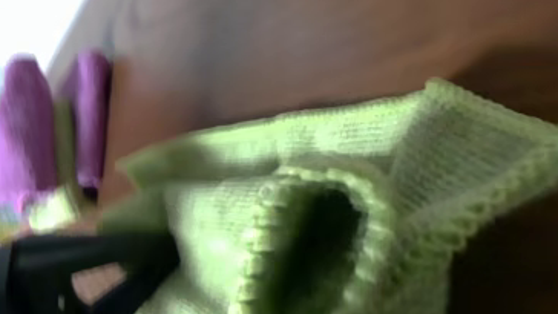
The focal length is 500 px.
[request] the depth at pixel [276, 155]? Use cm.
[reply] 18.9 cm or so.
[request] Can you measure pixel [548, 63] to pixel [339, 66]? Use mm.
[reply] Around 75 mm, point to point.
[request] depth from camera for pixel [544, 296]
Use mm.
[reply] Looks like 103 mm.
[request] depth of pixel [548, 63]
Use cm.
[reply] 10.7 cm, roughly.
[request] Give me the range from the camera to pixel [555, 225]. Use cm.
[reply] Its depth is about 10.2 cm.
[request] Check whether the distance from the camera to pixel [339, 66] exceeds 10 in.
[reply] no
